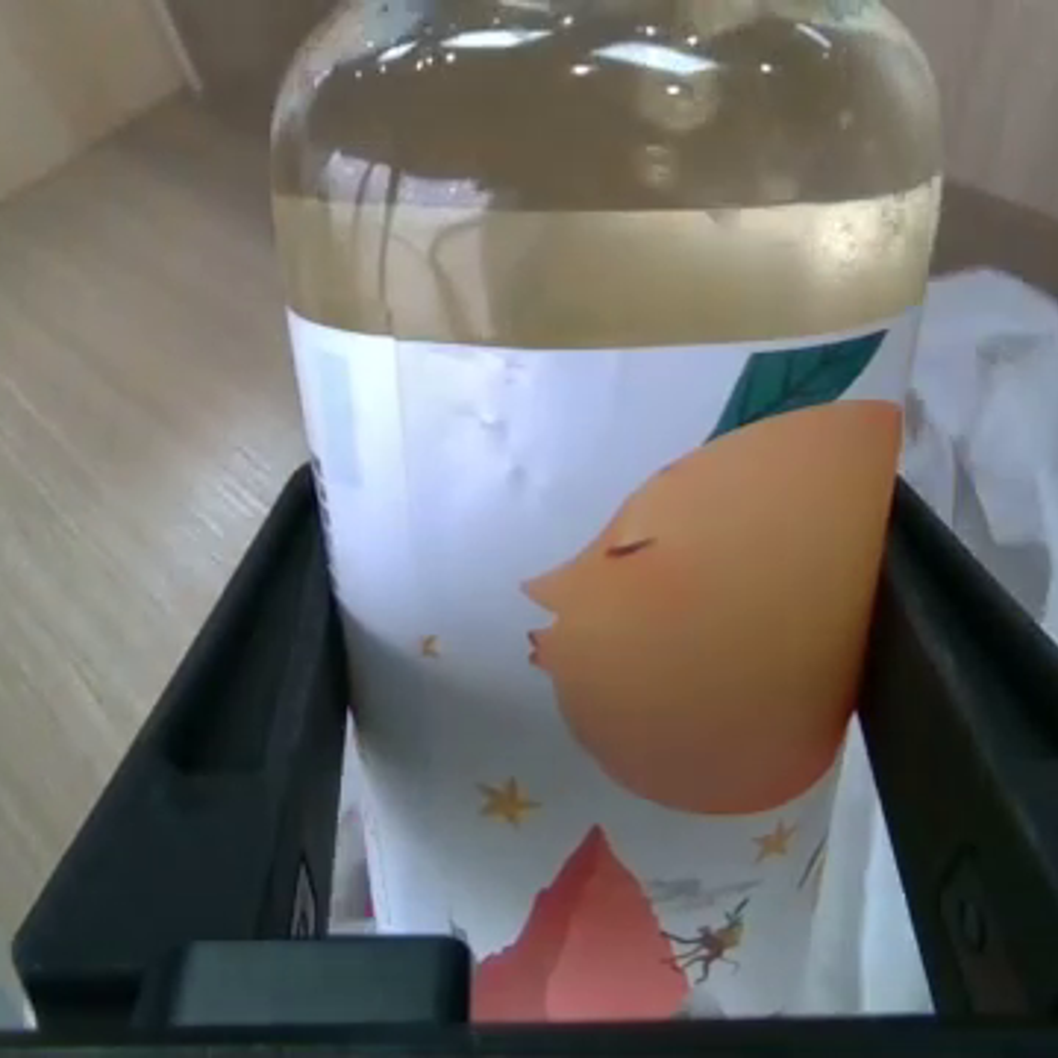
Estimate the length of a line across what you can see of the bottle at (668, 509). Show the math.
Real span ≈ 5.3 cm
Endpoints: (327, 509), (886, 509)
Span in pixels = 886 - 327 = 559 px
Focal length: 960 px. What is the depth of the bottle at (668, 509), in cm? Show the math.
Depth = focal length · real span / span in pixels = 960 · 5.3 / 559 = 9.1 cm
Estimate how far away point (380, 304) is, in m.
0.077
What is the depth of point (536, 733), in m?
0.092
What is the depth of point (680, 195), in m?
0.072
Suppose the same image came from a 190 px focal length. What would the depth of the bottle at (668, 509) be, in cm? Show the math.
Depth = focal length · real span / span in pixels = 190 · 5.3 / 559 = 1.8 cm
